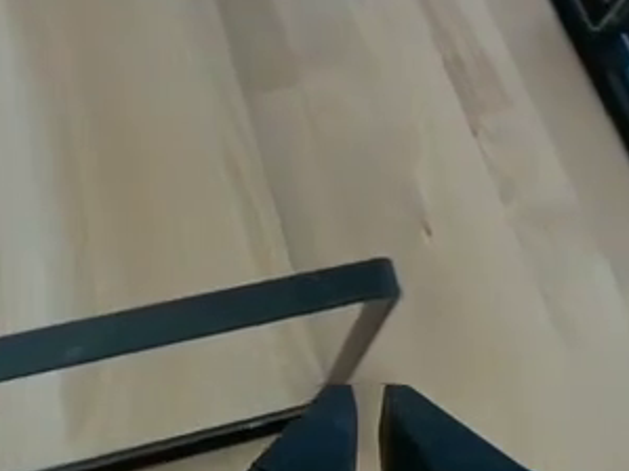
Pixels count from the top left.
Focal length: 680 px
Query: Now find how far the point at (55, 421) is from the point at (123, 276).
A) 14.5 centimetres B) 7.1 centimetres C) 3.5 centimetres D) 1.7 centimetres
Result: B
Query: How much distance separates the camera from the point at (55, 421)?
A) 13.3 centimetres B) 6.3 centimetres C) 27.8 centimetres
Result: C
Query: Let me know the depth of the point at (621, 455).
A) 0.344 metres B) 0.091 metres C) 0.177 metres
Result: A
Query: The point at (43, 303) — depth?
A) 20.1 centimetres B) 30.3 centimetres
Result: B
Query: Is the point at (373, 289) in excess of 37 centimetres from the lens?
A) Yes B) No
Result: B
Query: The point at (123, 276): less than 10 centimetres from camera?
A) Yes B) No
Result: B
